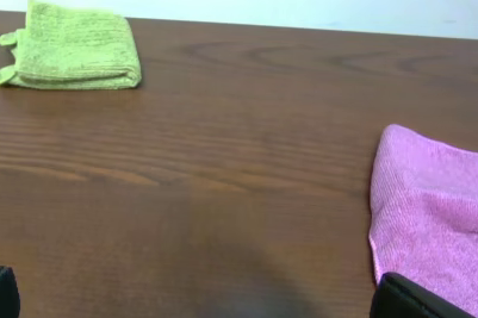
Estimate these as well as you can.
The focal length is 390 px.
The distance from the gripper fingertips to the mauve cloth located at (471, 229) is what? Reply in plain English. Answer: Distance from the fingertips to the mauve cloth located at (471, 229): 30.3 centimetres.
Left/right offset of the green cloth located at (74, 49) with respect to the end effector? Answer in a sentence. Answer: The side offset from the fingertips to the green cloth located at (74, 49) works out to 13.2 centimetres to the left.
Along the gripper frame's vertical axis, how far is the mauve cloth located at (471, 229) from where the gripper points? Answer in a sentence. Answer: The gripper's vertical error to the mauve cloth located at (471, 229), expressed in its own frame, is 11.4 centimetres down.
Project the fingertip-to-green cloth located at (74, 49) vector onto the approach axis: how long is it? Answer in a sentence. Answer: To be level with the green cloth located at (74, 49), the gripper must still advance 37.0 centimetres.
